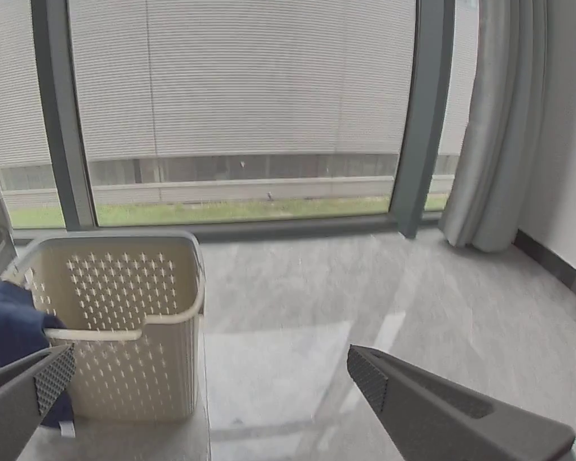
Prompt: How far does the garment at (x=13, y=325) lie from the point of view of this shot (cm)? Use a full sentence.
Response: From the viewpoint of this photo, the garment at (x=13, y=325) is 30.0 centimetres away.

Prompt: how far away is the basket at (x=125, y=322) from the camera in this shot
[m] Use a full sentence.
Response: The basket at (x=125, y=322) sits 0.663 metres from the camera.

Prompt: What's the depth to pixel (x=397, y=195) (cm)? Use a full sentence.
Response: Pixel (x=397, y=195) appears at a camera distance of 147.5 centimetres.

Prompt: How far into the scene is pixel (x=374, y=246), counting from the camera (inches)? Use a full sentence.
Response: Pixel (x=374, y=246) has a depth from the camera of 53.0 inches.

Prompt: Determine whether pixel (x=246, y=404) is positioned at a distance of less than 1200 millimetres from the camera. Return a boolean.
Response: true

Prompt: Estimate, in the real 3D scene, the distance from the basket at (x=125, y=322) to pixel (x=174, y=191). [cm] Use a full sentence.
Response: The estimated distance from pixel (x=174, y=191) to the basket at (x=125, y=322) is 63.5 centimetres.

